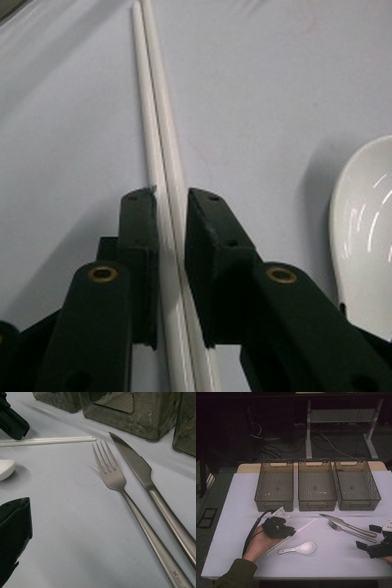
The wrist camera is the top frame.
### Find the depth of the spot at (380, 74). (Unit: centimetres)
The distance from the camera to the spot at (380, 74) is 18.8 centimetres.

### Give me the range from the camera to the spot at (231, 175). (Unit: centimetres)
The depth of the spot at (231, 175) is 14.1 centimetres.

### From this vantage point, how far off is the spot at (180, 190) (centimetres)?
The spot at (180, 190) appears at a camera distance of 12.9 centimetres.

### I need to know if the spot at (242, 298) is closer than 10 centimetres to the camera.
Yes

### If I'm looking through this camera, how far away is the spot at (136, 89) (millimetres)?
The spot at (136, 89) has a depth from the camera of 145 millimetres.

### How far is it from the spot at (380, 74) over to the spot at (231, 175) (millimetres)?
The distance of the spot at (380, 74) from the spot at (231, 175) is about 102 millimetres.

